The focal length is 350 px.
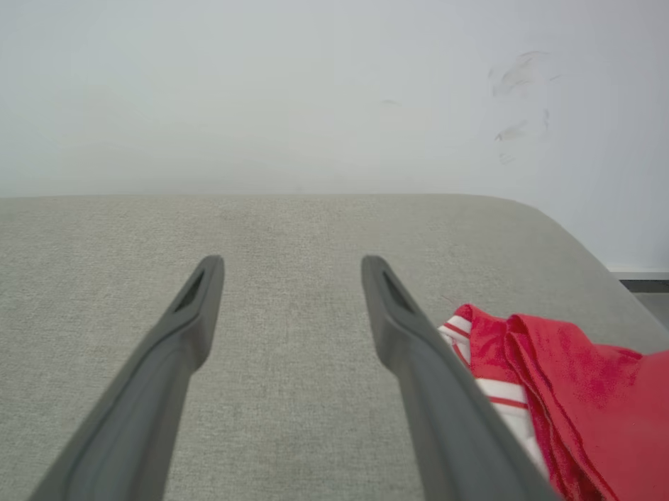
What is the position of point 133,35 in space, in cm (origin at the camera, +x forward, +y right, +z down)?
(46.8, -29.8, -32.3)

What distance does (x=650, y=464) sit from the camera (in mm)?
180

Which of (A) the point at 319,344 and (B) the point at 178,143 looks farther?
(B) the point at 178,143

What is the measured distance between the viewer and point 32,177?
587 millimetres

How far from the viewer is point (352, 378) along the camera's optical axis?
23.5 centimetres

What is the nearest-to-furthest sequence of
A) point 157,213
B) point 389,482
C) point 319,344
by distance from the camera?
point 389,482
point 319,344
point 157,213

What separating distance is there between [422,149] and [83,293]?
54.4 cm

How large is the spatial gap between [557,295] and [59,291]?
0.434 m

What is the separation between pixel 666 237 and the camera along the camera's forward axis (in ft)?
2.484

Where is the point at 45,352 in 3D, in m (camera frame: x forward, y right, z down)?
(0.221, -0.207, 0.074)

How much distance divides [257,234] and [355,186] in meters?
0.332

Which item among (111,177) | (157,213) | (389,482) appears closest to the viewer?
(389,482)

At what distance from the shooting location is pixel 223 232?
35.5 centimetres

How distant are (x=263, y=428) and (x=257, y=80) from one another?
499 mm

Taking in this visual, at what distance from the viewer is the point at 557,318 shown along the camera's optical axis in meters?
0.301

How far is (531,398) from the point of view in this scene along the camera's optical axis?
0.212m

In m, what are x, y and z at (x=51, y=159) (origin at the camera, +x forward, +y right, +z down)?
(0.569, -0.526, -0.172)

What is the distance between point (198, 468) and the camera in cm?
18.3

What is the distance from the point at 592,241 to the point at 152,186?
34.59 inches

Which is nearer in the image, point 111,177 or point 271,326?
point 271,326

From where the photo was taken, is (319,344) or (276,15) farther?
(276,15)

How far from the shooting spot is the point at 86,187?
60.8cm

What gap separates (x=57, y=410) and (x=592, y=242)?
899 mm
